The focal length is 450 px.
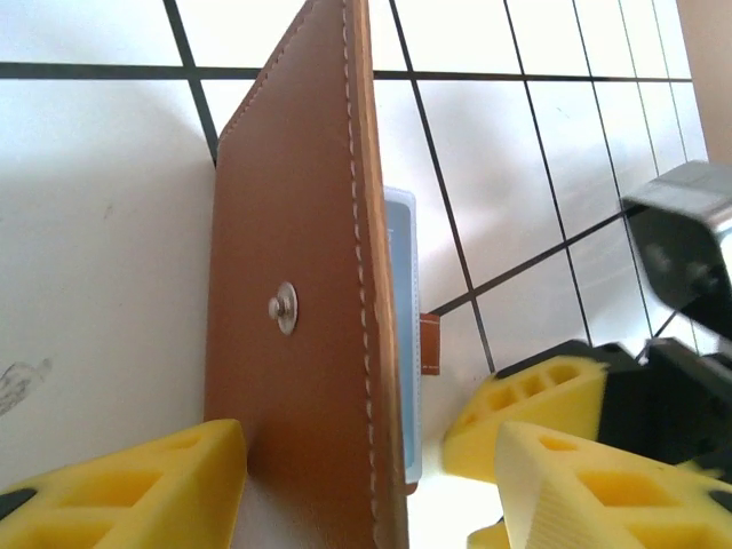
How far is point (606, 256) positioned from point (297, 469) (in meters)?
0.292

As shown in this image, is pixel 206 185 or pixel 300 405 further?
pixel 206 185

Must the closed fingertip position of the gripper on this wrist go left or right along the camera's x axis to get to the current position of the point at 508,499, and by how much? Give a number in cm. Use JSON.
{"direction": "right", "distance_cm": 2.7}

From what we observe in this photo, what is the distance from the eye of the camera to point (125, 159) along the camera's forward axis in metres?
0.118

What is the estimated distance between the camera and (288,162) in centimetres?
8.9

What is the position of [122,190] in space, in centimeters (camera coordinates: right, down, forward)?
(-6.3, -2.3, 11.7)

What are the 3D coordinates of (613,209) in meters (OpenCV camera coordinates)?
(0.179, -0.048, 0.322)

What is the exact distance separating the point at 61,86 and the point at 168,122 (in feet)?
0.084

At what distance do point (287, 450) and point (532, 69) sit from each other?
0.268 meters

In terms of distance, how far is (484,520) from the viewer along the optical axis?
0.633 ft

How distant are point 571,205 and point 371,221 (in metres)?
0.252

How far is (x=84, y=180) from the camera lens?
111 mm

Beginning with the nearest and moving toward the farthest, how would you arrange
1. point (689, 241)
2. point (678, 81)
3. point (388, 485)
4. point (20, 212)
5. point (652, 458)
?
point (388, 485) → point (20, 212) → point (689, 241) → point (652, 458) → point (678, 81)

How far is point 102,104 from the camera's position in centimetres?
11.6

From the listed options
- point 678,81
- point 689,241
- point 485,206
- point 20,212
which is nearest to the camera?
point 20,212

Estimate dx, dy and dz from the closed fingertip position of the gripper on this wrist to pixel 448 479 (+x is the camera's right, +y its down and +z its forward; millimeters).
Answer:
(33, 48, 88)

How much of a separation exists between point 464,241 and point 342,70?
0.142 m

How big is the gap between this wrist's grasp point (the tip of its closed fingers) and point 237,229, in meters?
0.059

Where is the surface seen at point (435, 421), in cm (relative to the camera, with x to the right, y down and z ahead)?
(2.9, 5.8, 18.1)

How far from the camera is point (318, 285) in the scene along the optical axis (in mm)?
76

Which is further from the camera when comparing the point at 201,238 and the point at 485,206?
the point at 485,206

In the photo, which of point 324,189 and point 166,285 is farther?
point 166,285

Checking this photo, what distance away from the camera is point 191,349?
12.3cm

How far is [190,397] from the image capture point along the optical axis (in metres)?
0.122

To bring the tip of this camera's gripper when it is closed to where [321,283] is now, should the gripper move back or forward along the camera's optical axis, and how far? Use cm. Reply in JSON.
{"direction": "back", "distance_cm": 1.8}

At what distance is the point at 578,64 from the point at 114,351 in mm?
335

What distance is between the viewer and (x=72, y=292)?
0.107m
